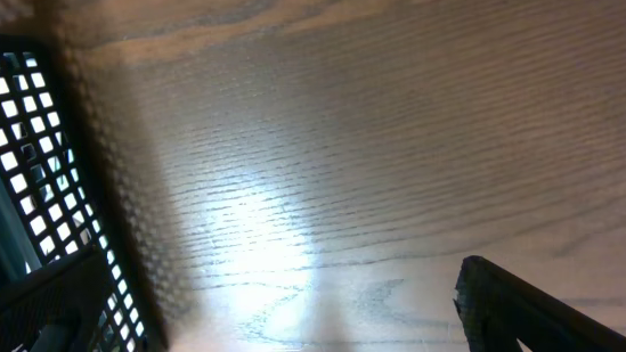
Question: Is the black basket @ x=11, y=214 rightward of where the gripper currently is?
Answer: No

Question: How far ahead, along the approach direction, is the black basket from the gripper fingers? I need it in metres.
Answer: Roughly 0.074 m

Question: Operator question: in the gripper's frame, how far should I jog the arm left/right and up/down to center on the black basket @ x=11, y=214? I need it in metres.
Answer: Left by 0.130 m, down by 0.033 m

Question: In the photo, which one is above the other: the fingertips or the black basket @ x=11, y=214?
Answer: The black basket @ x=11, y=214

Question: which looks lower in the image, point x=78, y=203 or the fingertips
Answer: The fingertips

